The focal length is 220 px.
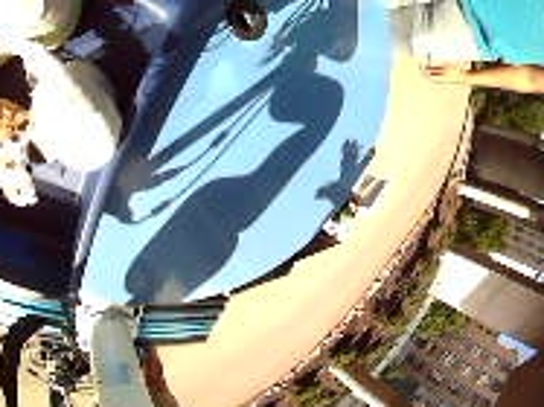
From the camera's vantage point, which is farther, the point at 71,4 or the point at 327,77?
the point at 327,77

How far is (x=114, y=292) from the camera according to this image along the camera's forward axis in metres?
0.322

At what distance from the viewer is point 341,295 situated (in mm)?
3459

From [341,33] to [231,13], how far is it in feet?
0.927

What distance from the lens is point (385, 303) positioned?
5380 millimetres

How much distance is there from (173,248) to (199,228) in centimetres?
5.8

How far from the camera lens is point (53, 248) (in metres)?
0.213

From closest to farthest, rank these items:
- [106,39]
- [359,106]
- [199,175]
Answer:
1. [106,39]
2. [199,175]
3. [359,106]

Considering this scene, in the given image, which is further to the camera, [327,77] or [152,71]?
[327,77]

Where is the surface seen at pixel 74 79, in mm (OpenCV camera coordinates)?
(-141, -82, 101)

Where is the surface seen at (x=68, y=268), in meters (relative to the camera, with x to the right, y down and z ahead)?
(-0.245, 0.096, 0.201)

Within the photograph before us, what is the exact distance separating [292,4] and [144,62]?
28.4 centimetres

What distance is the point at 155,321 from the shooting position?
45.4 centimetres

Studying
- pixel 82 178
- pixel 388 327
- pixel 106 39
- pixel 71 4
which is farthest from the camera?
pixel 388 327

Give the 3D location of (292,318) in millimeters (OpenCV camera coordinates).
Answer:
(284, 1473, 2730)

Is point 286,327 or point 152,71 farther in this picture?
point 286,327

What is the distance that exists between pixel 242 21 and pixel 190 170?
0.798ft

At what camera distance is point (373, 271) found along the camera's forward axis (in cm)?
408.8

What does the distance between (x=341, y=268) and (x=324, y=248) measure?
2.343m

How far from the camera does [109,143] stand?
0.447 ft

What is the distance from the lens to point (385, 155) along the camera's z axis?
8.108 feet

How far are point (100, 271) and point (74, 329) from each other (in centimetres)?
22.2

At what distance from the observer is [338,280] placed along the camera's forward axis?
3.073 m
